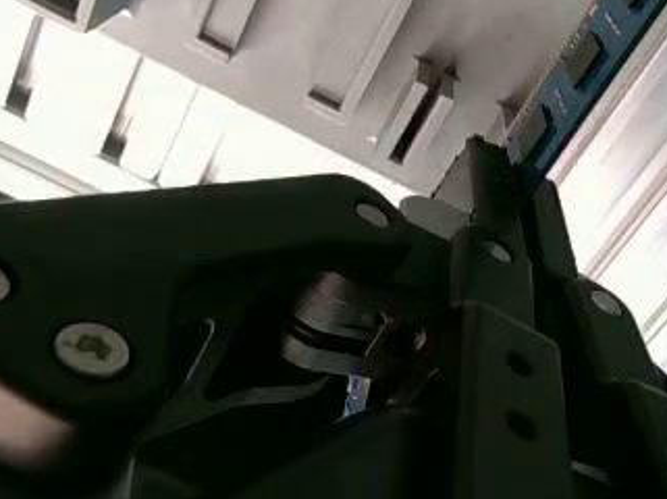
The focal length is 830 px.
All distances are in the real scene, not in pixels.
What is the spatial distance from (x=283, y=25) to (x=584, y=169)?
0.13 meters

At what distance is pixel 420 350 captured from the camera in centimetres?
11.0

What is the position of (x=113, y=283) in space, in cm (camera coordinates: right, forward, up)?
(-2.2, 8.8, -0.4)

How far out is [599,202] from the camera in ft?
1.07

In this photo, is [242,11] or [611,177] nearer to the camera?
[242,11]

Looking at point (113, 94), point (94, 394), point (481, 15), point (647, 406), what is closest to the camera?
point (94, 394)

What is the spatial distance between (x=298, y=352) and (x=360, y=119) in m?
0.21

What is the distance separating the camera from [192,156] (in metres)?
0.34

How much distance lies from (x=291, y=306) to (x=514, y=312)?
30 millimetres

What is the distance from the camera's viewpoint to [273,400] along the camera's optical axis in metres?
0.11

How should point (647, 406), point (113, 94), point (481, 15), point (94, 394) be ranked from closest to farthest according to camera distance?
point (94, 394), point (647, 406), point (481, 15), point (113, 94)

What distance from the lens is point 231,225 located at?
10.4 centimetres

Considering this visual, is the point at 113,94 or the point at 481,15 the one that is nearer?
the point at 481,15

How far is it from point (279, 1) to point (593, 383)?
0.22m

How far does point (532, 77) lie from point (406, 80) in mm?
47

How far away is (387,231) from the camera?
0.384ft

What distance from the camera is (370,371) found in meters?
0.12

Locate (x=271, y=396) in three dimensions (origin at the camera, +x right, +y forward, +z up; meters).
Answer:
(-0.008, 0.109, -0.019)

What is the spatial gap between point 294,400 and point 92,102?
0.836ft

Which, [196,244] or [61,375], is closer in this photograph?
[61,375]

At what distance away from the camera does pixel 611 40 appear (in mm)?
154

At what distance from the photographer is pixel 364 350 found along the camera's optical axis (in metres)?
0.12

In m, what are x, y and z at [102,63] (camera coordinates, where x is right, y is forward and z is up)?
(-0.087, 0.328, 0.071)
